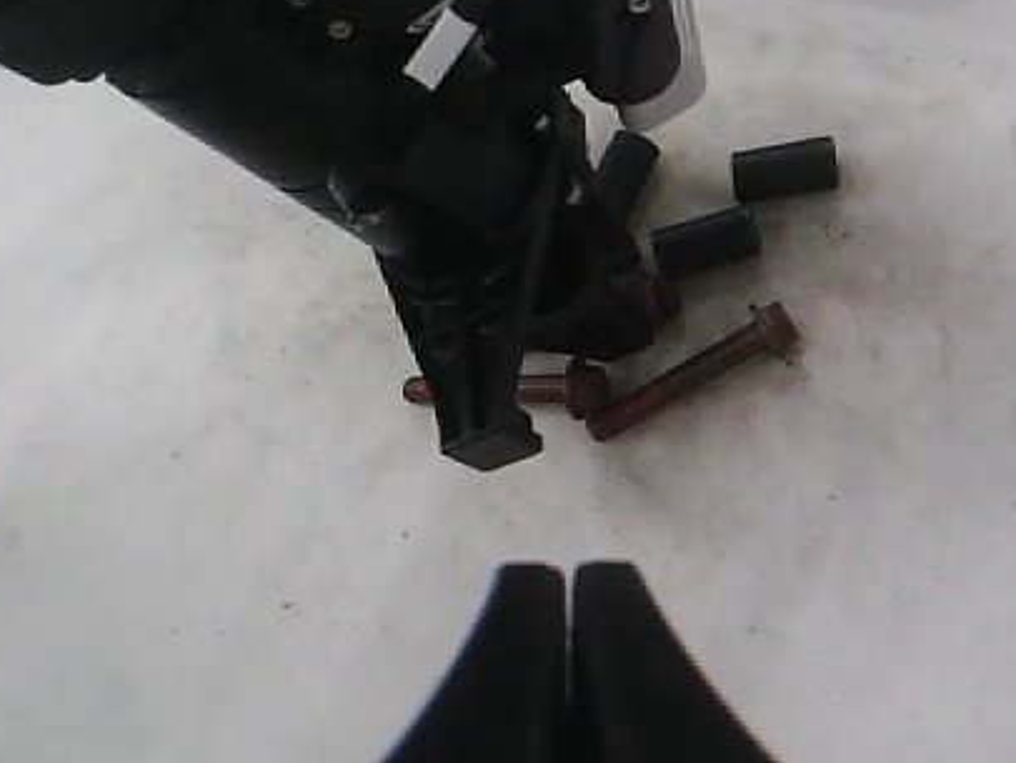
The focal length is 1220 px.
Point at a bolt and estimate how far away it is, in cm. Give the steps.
Location: (769, 338)
Edges: (603, 411), (792, 320)
Size in the image = sqrt((792 - 603)**2 + (411 - 320)**2) = 210 px
True size ~ 6.8 cm
Depth = focal length * true size / size in the image = 1220 * 6.8 / 210 = 39.5 cm
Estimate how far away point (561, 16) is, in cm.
28.9
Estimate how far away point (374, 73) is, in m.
0.284
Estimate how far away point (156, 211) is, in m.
0.507
